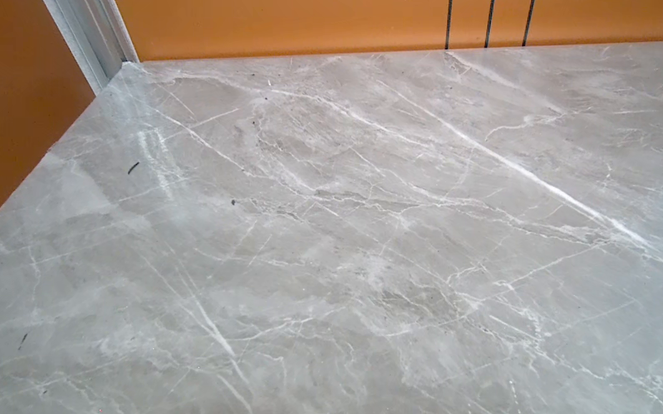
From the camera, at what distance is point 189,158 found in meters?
0.309

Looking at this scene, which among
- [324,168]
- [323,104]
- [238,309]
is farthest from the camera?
[323,104]

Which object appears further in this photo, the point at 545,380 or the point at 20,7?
the point at 20,7

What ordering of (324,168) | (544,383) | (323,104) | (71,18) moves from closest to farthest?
(544,383) → (324,168) → (323,104) → (71,18)

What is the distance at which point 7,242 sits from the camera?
268 mm

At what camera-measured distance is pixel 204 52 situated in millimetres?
467

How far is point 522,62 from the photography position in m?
0.354

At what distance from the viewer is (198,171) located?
297 mm

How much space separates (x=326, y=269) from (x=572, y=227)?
0.445ft

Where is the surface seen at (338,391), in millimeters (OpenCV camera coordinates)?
(3, 74, 172)

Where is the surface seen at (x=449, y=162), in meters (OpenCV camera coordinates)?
(0.077, -0.026, 0.272)

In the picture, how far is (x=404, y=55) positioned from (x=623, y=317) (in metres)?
0.277

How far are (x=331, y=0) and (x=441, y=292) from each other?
12.28 inches

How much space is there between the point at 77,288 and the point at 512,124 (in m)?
0.288

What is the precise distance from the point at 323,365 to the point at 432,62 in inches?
10.92

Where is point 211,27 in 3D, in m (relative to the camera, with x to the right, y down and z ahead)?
(-0.117, -0.163, 0.451)

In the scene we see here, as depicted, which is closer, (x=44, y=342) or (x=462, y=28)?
(x=44, y=342)

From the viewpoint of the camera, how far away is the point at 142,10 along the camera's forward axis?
1.477 ft

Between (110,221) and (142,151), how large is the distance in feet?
0.228

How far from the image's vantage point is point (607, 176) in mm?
246

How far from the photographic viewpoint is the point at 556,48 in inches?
14.29

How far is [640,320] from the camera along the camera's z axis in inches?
6.93

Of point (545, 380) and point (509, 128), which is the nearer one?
point (545, 380)
